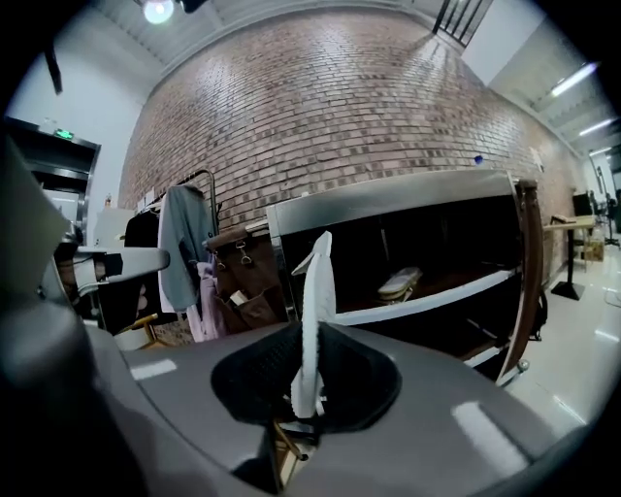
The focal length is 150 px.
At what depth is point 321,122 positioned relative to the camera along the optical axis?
76.0 centimetres

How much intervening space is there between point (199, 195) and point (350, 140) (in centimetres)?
93.0

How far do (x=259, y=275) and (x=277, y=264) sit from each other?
0.088m

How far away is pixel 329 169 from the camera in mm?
765

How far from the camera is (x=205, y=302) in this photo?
1.622ft

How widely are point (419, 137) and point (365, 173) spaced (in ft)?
1.631

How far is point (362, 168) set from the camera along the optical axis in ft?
2.430

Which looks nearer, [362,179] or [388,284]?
[388,284]

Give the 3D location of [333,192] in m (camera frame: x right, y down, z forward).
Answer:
(0.044, -0.119, 0.297)

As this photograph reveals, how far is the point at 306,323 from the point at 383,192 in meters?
0.291

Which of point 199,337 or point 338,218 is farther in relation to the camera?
point 199,337

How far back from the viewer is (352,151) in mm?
744

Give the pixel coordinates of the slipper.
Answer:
[316,301]

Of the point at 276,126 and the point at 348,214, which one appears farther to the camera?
the point at 276,126

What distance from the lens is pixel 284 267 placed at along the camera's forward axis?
0.331 metres

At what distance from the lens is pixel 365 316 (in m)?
0.327

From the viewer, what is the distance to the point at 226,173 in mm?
854

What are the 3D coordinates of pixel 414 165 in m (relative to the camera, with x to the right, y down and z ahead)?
(0.608, -0.496, 0.696)
